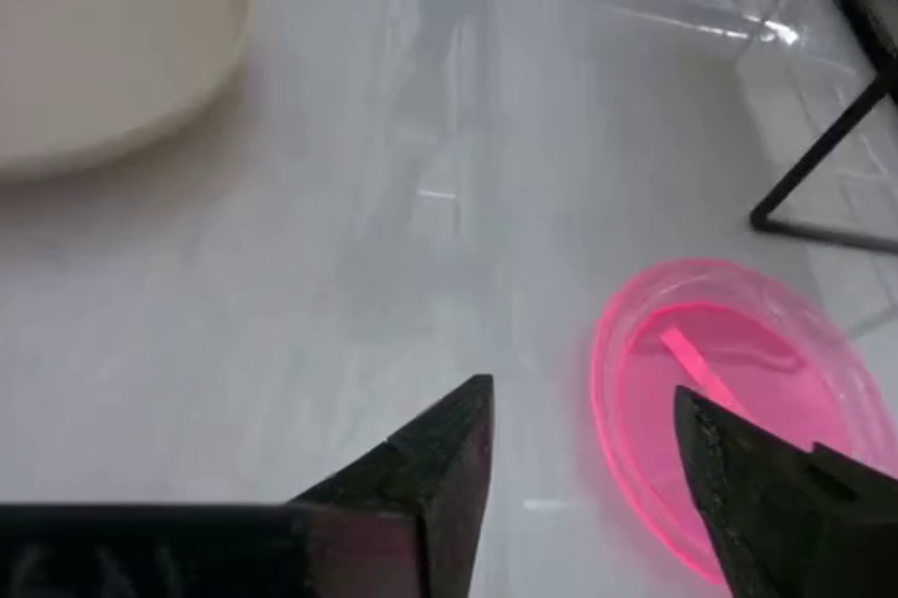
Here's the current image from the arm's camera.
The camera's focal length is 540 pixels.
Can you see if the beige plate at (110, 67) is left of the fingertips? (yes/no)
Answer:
yes
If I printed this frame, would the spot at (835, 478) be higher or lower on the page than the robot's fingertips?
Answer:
lower
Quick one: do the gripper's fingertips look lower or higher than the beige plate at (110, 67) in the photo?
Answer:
lower
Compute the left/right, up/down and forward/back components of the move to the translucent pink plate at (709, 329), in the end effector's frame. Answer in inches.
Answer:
right by 3.1 inches; down by 2.0 inches; forward by 5.9 inches
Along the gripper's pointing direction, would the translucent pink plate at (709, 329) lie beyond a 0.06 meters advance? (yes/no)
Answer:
yes
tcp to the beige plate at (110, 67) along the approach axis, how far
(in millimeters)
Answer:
158 millimeters
